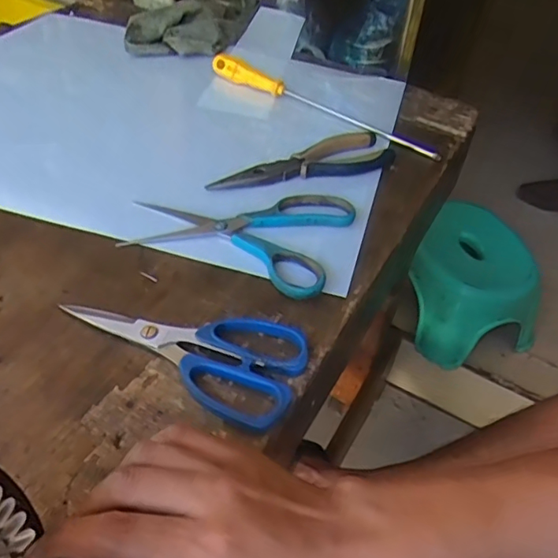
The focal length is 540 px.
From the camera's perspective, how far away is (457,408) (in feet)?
3.577

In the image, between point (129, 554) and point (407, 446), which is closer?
point (129, 554)

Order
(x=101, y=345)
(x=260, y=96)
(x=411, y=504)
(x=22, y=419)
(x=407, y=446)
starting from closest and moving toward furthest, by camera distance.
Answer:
(x=411, y=504), (x=22, y=419), (x=101, y=345), (x=260, y=96), (x=407, y=446)

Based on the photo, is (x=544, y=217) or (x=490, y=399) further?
(x=544, y=217)

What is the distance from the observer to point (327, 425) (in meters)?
1.114

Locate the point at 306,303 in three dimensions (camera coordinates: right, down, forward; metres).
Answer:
(0.022, 0.019, 0.416)

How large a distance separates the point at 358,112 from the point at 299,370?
531mm

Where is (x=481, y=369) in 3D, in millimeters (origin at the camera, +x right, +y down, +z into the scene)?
(379, 169, 1006)

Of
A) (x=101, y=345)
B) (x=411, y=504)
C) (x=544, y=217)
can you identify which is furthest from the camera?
(x=544, y=217)

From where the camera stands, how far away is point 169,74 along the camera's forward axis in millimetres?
713

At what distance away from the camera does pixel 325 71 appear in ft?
2.430

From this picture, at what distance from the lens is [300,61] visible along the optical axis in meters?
0.747

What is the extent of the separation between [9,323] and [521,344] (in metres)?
0.913

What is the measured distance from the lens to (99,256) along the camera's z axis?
1.443 feet

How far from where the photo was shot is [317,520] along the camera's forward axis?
0.925 feet

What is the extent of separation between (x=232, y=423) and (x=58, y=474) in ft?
0.342

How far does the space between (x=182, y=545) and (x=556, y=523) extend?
0.703 feet

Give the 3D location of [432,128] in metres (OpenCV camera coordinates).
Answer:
(0.177, -0.174, 0.619)

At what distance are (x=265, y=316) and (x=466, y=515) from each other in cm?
18.7

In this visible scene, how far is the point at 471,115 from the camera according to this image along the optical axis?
65.3 cm

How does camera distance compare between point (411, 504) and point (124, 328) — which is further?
point (124, 328)

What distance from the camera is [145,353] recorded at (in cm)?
37.4

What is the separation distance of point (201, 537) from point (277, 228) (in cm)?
28.2
